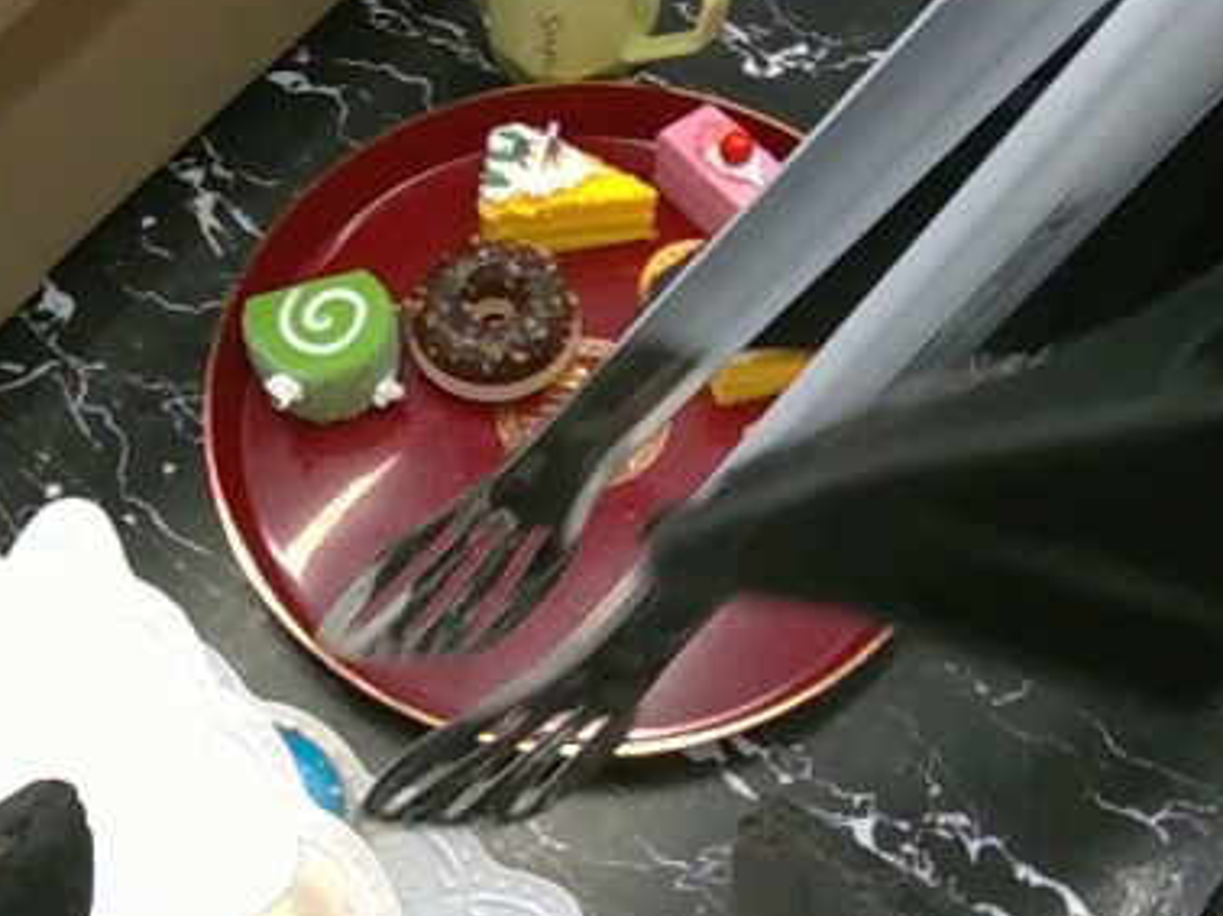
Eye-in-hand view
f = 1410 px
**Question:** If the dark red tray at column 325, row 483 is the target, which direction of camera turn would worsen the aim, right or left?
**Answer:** Right

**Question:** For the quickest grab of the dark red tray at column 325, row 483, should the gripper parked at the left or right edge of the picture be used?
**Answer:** Left

